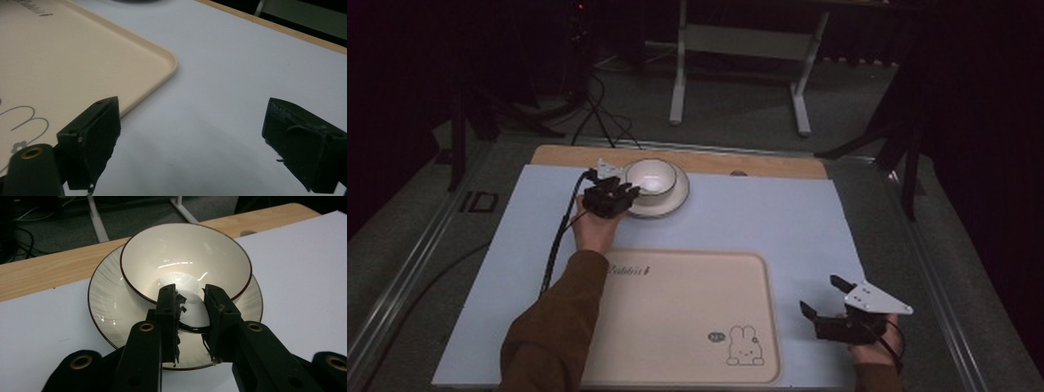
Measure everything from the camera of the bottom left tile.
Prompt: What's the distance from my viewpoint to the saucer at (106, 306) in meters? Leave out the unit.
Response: 0.182

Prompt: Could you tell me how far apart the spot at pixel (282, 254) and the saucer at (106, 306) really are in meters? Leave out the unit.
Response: 0.281

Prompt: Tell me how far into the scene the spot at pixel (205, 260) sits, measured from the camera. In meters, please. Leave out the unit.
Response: 0.198

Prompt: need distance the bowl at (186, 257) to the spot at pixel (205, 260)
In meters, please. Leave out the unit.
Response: 0.022

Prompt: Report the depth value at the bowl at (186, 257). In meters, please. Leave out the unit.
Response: 0.203

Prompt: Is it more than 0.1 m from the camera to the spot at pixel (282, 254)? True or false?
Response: True.

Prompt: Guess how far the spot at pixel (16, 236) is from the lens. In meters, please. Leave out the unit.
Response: 1.313

